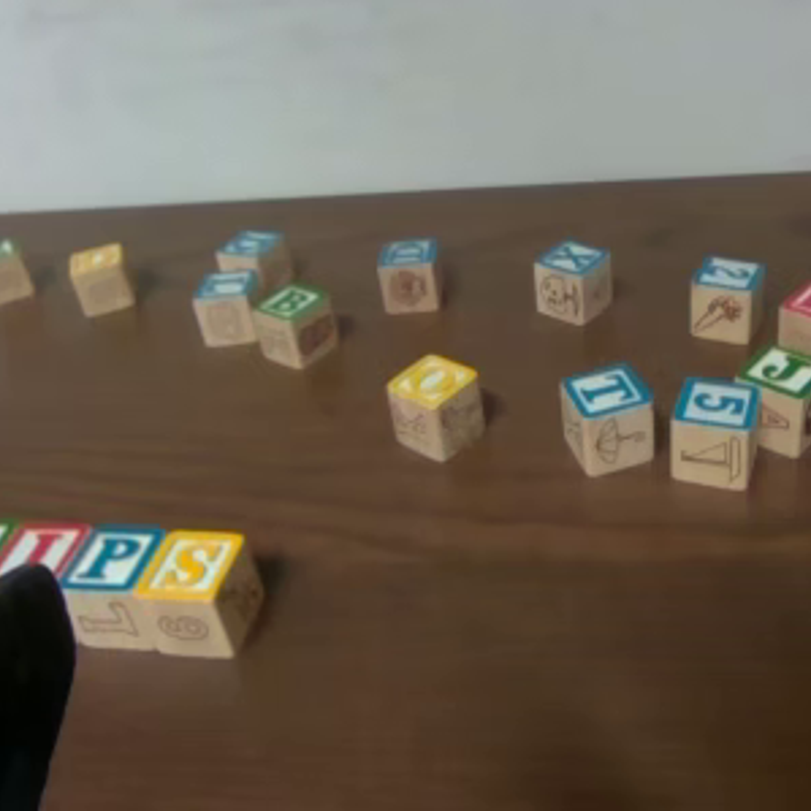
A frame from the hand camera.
Prompt: I'm about to grab the cube located at (202, 595). How wide is it? Answer in a sentence.
Response: From the image, the width of the cube located at (202, 595) is estimated at 4.2 centimeters.

Prompt: depth from camera for the cube located at (202, 595)
Answer in a sentence.
Response: The estimated depth of the cube located at (202, 595) from the camera is 28.7 centimeters.

